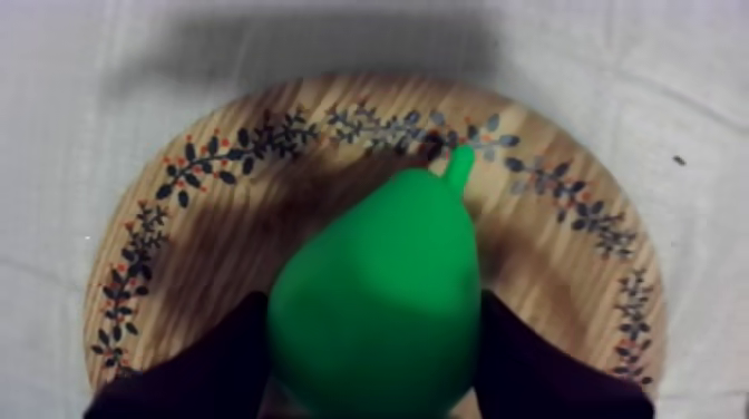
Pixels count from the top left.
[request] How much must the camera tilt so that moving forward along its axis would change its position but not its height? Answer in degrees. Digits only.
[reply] 82
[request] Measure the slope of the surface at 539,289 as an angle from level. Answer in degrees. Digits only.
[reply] 8
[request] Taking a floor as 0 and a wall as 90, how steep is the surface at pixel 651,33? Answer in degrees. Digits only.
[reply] 0
